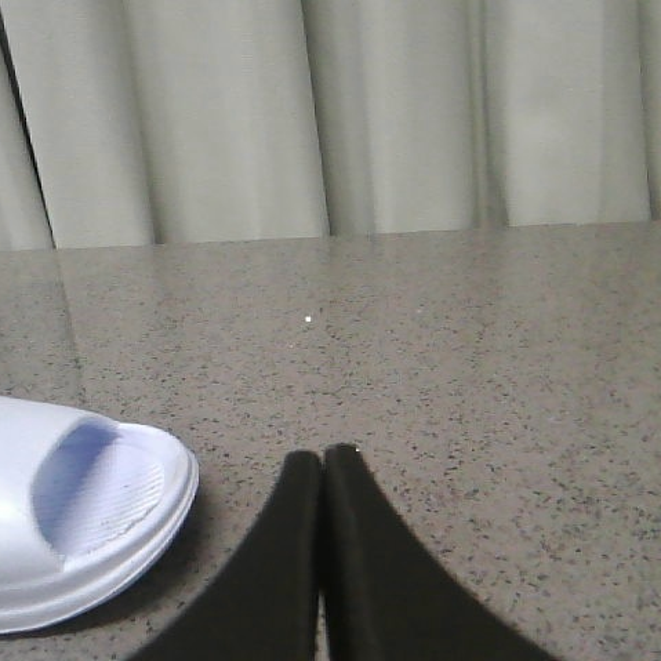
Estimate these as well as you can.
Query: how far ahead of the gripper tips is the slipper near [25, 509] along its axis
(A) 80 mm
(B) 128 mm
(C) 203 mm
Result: A
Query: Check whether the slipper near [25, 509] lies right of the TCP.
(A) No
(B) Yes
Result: A
